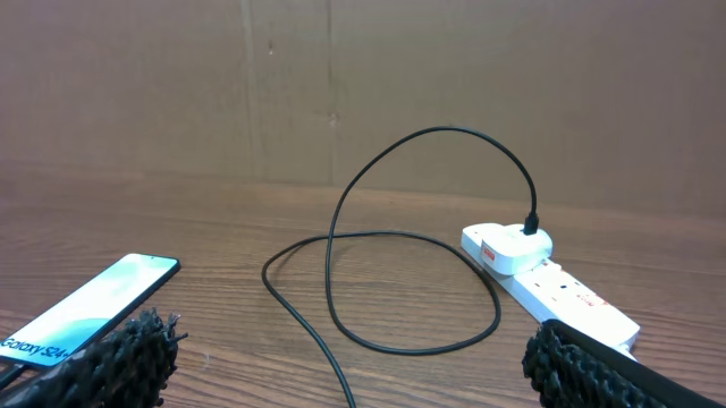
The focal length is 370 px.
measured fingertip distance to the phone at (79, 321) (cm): 37
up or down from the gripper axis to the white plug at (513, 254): down
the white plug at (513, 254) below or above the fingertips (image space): above
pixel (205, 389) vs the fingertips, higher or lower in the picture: lower
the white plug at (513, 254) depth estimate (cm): 37
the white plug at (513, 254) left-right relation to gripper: right
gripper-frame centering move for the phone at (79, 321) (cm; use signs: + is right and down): (-26, 17)
